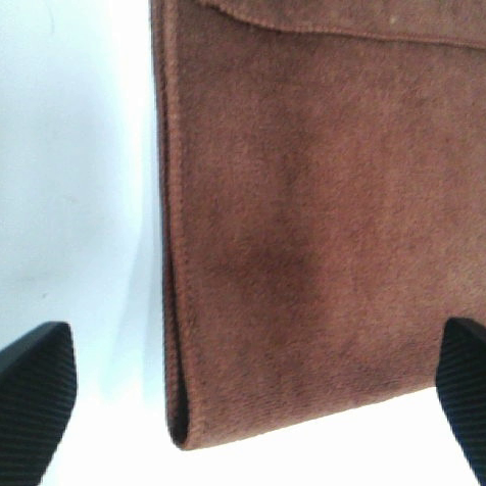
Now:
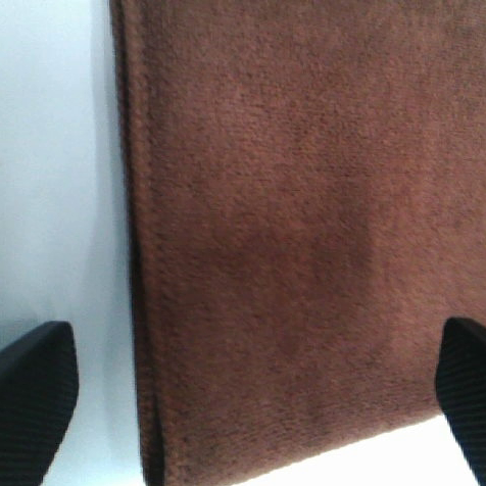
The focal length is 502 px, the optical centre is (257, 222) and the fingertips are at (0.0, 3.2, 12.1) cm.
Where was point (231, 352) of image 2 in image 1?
[236, 341]
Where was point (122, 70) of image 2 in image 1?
[163, 134]
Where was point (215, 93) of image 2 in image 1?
[229, 149]
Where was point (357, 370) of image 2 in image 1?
[331, 358]
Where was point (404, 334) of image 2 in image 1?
[369, 332]
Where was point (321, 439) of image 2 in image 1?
[302, 410]
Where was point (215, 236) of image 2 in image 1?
[227, 254]
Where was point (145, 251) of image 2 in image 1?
[176, 265]
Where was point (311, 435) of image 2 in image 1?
[295, 406]
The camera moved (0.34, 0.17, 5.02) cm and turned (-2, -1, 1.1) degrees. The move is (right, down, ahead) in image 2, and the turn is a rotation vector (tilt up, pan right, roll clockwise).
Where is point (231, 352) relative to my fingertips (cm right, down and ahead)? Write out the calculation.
Match in image 1: (236, 341)
Lens distortion: small
Without the rotation = (236, 341) rotated by (2, 1, -1.1) degrees = (247, 323)
Parallax in y = 323 - 352 = -29 px
Pixels from centre = 323 - 222 = 101 px
Depth = (focal length * move down - pixels from centre * move ahead) / parallax = (502 * 0.17 - 101 * 5.02) / (-29) = (85.34 - 507.02) / (-29) = -421.68 / (-29) = 14.5 cm
Right of the camera = (x - centre x) * depth / focal length = (231 - 257) * 14.5 / 502 = -0.8 cm
Down from the camera = (y - centre y) * depth / focal length = (352 - 222) * 14.5 / 502 = 3.8 cm
Offset = (right, down, depth) - fingertips = (-0.8, 3.8, 14.5) - (0.0, 3.2, 12.1) = (-0.8, 0.6, 2.4) cm
Between the fingers? no
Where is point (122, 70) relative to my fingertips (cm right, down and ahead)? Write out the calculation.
Match in image 1: (163, 134)
Lens distortion: small
Without the rotation = (163, 134) rotated by (2, 1, -1.1) degrees = (170, 118)
Parallax in x = 170 - 122 = 48 px
Pixels from centre = 170 - 257 = -87 px
Depth = (focal length * move right - pixels from centre * move ahead) / parallax = (502 * 0.34 - (-87) * 5.02) / 48 = (170.68 - (-436.74)) / 48 = 607.42 / 48 = 12.7 cm
Right of the camera = (x - centre x) * depth / focal length = (122 - 257) * 12.7 / 502 = -3.4 cm
Down from the camera = (y - centre y) * depth / focal length = (70 - 222) * 12.7 / 502 = -3.8 cm
Offset = (right, down, depth) - fingertips = (-3.4, -3.8, 12.7) - (0.0, 3.2, 12.1) = (-3.4, -7.0, 0.6) cm
Between the fingers? no
